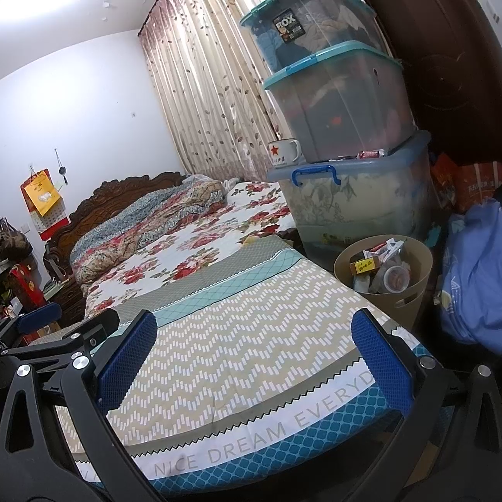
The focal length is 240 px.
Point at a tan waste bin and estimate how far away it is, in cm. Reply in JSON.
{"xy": [418, 295], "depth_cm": 36.2}
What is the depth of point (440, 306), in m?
0.461
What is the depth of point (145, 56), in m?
1.976
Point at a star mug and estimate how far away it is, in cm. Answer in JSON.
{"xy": [284, 150], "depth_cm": 70.0}
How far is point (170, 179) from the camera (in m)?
2.508
